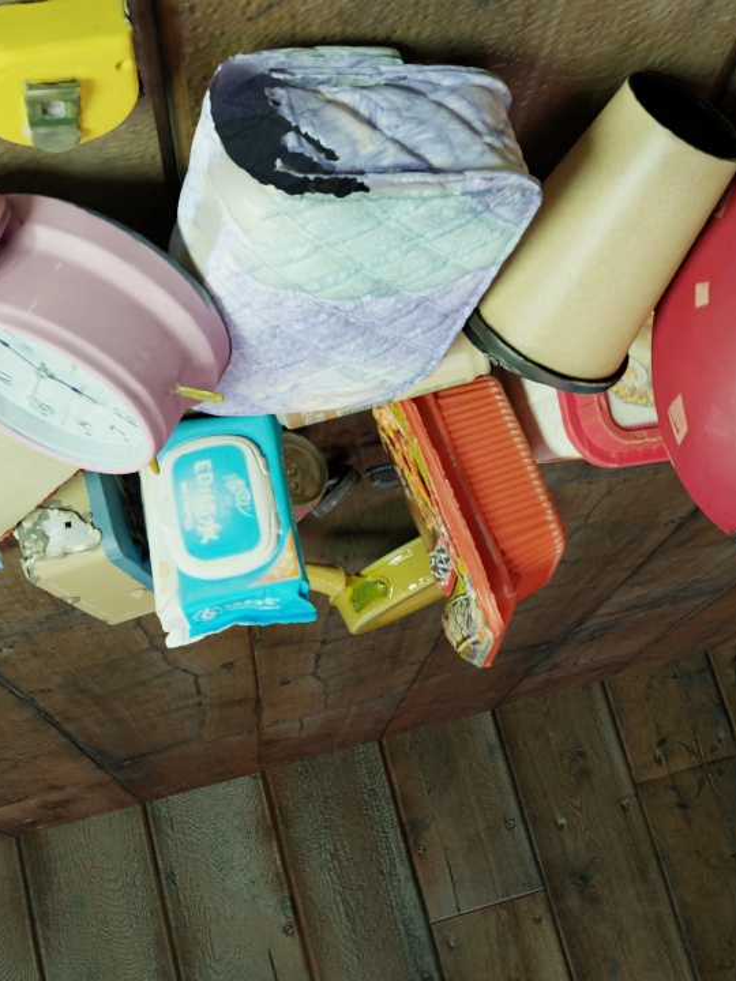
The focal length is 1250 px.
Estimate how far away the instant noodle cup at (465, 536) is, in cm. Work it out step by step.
Endpoints: (401, 400), (490, 665)
True size ≈ 17.1 cm
Apparent size = √((490 − 401)² + (665 − 400)²) = 280 px
Depth = focal length × true size ÷ apparent size = 1250 × 17.1 ÷ 280 = 76.3 cm
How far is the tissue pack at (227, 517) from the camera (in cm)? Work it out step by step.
Endpoints: (198, 418), (236, 626)
True size ≈ 12.6 cm
Apparent size = √((236 − 198)² + (626 − 418)²) = 211 px
Depth = focal length × true size ÷ apparent size = 1250 × 12.6 ÷ 211 = 74.6 cm
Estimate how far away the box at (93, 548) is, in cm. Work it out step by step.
Endpoints: (106, 475), (106, 623)
True size ≈ 9.4 cm
Apparent size = 623 − 475 = 148 px
Depth = focal length × true size ÷ apparent size = 1250 × 9.4 ÷ 148 = 79.4 cm
